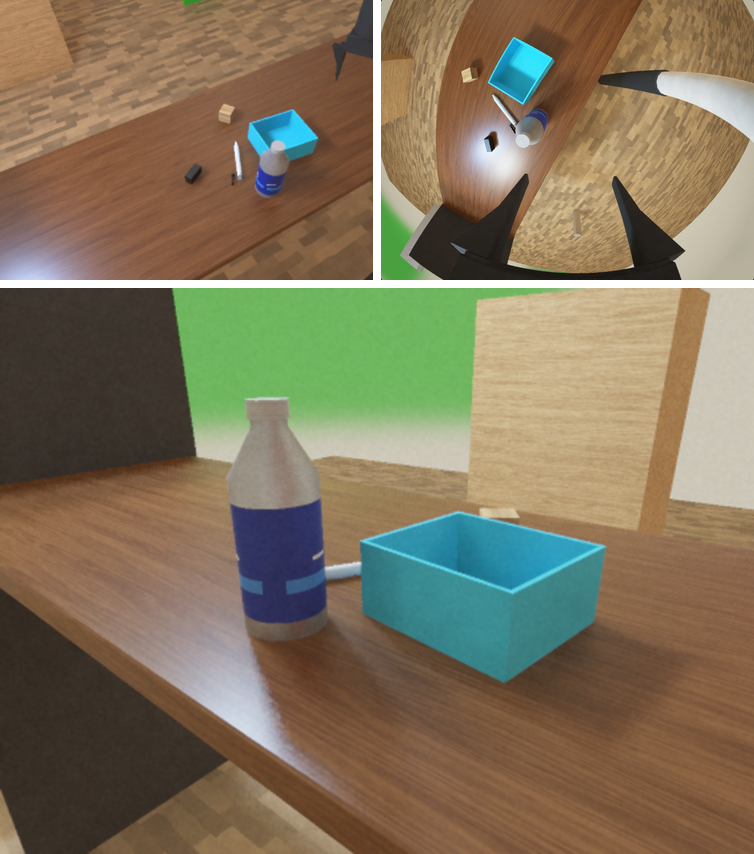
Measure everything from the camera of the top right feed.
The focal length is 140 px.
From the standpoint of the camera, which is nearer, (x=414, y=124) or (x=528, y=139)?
(x=528, y=139)

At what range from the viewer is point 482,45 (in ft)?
1.112

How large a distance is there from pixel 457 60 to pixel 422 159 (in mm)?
2531

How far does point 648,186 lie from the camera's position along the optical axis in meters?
1.730

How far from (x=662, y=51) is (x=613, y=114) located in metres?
0.884

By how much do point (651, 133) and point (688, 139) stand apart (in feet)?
2.243

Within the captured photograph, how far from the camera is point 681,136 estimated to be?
4.699 feet

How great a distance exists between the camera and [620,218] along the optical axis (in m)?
1.997

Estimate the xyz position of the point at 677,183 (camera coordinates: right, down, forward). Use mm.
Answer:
(1723, 680, 1746)

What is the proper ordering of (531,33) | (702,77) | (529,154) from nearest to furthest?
(702,77) < (531,33) < (529,154)

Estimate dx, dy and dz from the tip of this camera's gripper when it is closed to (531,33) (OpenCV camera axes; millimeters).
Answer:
(-108, -340, 236)

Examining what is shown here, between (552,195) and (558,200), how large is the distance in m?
0.105

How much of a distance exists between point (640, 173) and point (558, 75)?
168.7 centimetres

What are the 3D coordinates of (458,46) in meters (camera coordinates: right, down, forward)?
(-0.380, -0.326, 0.329)

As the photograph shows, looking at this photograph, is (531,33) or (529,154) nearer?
(531,33)

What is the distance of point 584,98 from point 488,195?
599mm

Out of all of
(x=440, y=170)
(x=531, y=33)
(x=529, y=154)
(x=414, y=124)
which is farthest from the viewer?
(x=414, y=124)

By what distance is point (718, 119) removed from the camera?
1.322m

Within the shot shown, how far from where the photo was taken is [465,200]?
611 mm

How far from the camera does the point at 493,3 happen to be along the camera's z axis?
0.908ft

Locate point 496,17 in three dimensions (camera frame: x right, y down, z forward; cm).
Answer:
(-22.5, -39.0, 30.3)

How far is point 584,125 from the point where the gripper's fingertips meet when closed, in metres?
1.309

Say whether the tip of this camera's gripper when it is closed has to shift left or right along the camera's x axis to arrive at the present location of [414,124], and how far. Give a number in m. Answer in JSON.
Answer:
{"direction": "left", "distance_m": 2.379}

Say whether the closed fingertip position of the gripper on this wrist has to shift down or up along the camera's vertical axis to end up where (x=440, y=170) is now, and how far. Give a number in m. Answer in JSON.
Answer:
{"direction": "down", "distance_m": 0.133}

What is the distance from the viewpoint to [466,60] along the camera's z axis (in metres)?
0.354

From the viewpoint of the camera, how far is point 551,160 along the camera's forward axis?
50.0 centimetres

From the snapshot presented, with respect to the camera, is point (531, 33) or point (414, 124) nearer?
point (531, 33)
